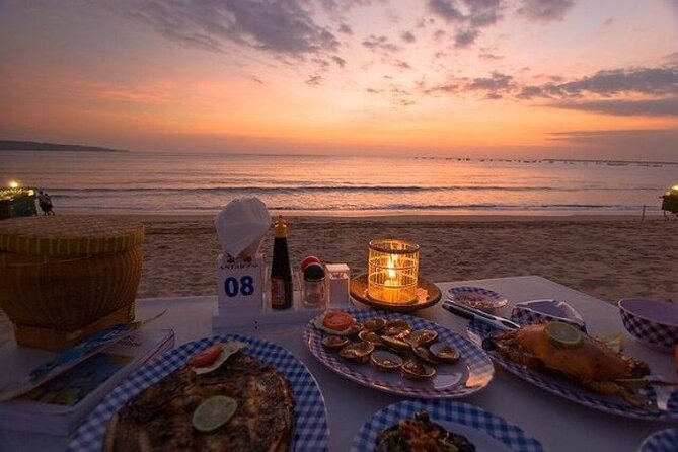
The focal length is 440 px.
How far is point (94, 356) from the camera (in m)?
0.603
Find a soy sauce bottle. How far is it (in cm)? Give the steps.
Position in the image: (281, 269)
Edge pixels: (280, 216), (282, 308)
Apparent span = √((282 − 280)² + (308 − 216)²) = 92 px
Physical span ≈ 16.3 cm
Distance = focal length × physical span ÷ apparent span = 440 × 16.3 ÷ 92 = 78.0 cm
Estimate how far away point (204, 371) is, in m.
0.563
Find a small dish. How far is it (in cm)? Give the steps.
Position in the image: (546, 313)
Edge pixels: (512, 310), (581, 316)
Apparent span = √((581 − 512)² + (316 − 310)²) = 69 px
Physical span ≈ 12.1 cm
Distance = focal length × physical span ÷ apparent span = 440 × 12.1 ÷ 69 = 77.2 cm
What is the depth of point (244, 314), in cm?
75.4
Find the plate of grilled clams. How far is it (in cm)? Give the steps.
Position in the image: (398, 354)
Edge pixels: (303, 331), (492, 376)
Apparent span = √((492 − 303)² + (376 − 331)²) = 194 px
Physical span ≈ 28.4 cm
Distance = focal length × physical span ÷ apparent span = 440 × 28.4 ÷ 194 = 64.4 cm
